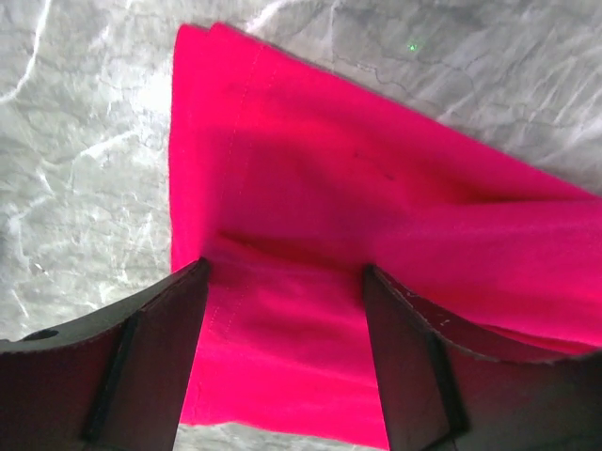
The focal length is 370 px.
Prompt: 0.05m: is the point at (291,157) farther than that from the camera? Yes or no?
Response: Yes.

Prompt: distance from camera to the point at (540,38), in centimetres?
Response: Somewhere near 10.1cm.

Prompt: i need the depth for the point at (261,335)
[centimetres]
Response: The point at (261,335) sits about 16.6cm away.

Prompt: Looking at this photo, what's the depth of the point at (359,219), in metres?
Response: It's roughly 0.135m from the lens.

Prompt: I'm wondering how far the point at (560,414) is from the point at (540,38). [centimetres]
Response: Best guess: 10.2cm.

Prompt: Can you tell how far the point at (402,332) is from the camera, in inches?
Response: Roughly 3.8in from the viewpoint.

